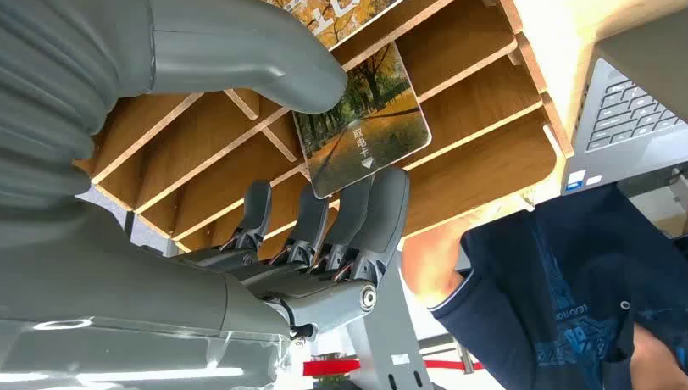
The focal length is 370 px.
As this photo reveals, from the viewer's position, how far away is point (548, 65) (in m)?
0.26

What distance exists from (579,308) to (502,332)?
0.421 ft

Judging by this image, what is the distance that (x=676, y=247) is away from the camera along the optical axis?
1.936 ft

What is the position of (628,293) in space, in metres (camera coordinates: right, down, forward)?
(0.420, 0.146, 0.537)

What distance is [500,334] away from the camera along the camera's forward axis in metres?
0.52

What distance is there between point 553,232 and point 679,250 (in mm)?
201

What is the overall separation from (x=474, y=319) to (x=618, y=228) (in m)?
0.29

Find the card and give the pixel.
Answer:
(363, 127)

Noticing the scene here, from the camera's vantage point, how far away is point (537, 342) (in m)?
0.52

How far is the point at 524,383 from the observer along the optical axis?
19.72 inches

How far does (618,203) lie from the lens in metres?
0.61

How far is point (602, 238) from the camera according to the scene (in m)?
0.58

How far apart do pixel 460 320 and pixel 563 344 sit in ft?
0.50

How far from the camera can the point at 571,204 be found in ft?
2.01

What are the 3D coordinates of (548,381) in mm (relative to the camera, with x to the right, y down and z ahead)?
(283, 257, 497)
